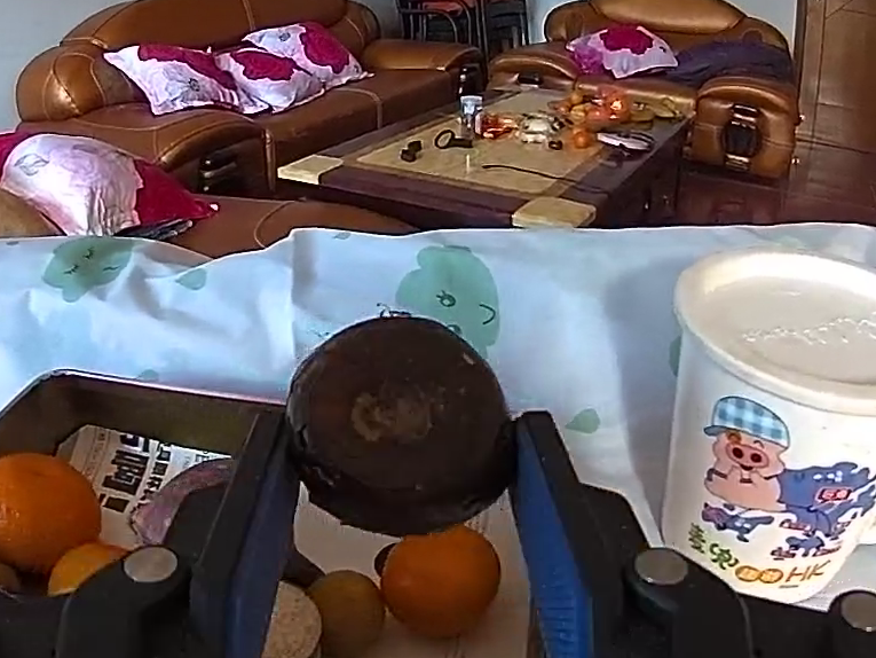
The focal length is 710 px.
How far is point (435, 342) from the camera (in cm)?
12.0
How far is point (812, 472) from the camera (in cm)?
16.4
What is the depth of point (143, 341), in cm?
29.5
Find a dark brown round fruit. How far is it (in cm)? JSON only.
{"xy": [400, 420], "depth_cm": 10.9}
